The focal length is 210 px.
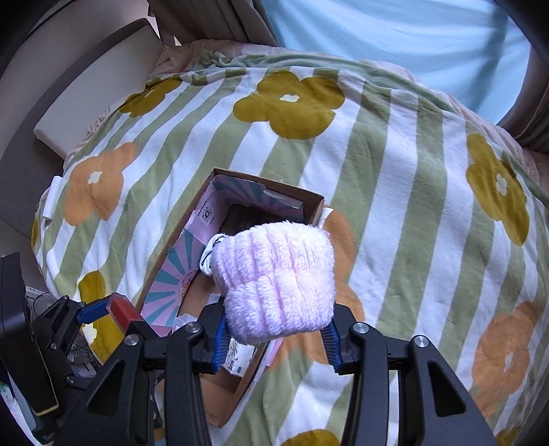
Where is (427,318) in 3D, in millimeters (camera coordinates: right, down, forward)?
(243, 144, 242)

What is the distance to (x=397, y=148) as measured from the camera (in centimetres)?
32.9

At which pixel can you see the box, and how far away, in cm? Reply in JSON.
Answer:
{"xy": [164, 260], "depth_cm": 25.4}

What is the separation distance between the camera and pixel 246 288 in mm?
87

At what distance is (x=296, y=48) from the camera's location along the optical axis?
25.03 inches

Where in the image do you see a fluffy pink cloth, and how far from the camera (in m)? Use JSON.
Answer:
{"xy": [277, 282], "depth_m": 0.086}

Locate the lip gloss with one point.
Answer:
[120, 310]

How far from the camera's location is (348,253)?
303mm

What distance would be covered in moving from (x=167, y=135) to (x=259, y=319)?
493 mm

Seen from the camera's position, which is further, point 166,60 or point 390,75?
point 166,60

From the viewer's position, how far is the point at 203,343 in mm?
72

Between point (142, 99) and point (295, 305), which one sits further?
point (142, 99)

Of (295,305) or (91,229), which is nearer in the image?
(295,305)

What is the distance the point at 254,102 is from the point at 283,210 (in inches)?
11.91

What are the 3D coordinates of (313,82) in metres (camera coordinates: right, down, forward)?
(0.103, -0.363, 0.432)

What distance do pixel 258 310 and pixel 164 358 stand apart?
44 mm

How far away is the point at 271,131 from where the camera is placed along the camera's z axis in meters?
0.392

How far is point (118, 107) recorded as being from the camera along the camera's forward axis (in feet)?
1.770

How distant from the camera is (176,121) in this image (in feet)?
1.465

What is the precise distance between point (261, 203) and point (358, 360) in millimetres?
277
